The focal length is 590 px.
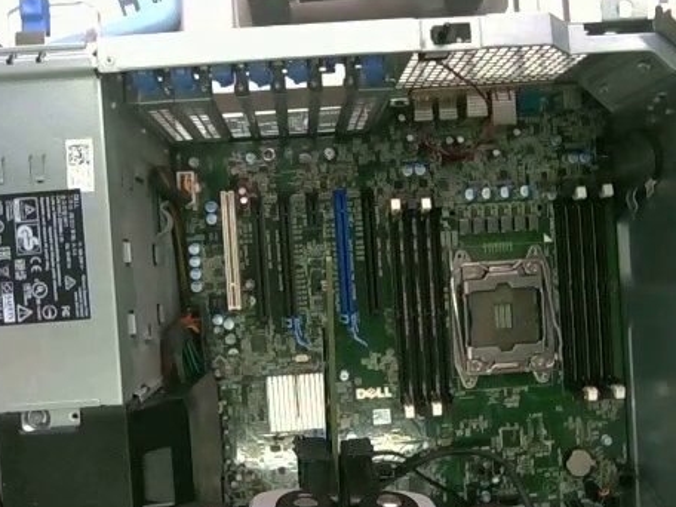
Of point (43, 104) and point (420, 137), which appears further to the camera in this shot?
point (420, 137)

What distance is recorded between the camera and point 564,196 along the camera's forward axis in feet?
1.452

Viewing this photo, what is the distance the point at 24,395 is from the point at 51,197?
98mm

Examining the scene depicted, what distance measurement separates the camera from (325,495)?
0.113 metres

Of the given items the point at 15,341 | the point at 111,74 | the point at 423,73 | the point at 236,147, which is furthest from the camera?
the point at 236,147

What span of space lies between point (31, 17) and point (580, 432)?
45.2 cm

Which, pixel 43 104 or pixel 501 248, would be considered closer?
pixel 43 104

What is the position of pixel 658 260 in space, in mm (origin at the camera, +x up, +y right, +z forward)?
(-5, 219, 407)

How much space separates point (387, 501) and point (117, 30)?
414 mm

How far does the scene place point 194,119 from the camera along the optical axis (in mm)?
367

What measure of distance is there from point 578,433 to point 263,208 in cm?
29.4

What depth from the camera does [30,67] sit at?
27.7cm

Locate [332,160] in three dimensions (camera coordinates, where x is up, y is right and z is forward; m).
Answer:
(0.069, -0.004, 0.439)

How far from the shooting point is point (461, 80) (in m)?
0.399

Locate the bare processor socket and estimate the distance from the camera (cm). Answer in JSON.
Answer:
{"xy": [504, 315], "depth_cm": 44.3}

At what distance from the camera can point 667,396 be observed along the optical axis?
15.74 inches

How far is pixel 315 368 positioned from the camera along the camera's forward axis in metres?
0.433

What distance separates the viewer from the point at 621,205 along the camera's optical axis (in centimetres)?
44.8

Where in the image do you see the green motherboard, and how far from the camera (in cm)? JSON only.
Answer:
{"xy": [356, 403], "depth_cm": 43.5}
